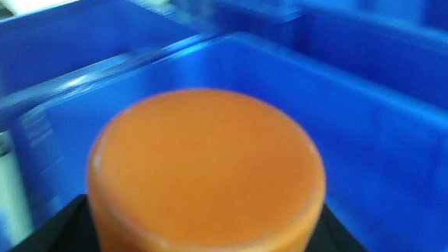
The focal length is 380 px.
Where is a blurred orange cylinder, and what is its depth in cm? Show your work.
Location: (204, 172)
Endpoints: (89, 200), (323, 200)
Span in pixels = 323 - 89 = 234 px
Actual span ~ 4.7 cm
Distance = focal length * actual span / span in pixels = 380 * 4.7 / 234 = 7.6 cm
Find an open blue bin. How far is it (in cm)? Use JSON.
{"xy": [371, 141], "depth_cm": 41.7}
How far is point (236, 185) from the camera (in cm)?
7.4
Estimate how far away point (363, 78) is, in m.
0.59
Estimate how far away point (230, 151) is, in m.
0.08
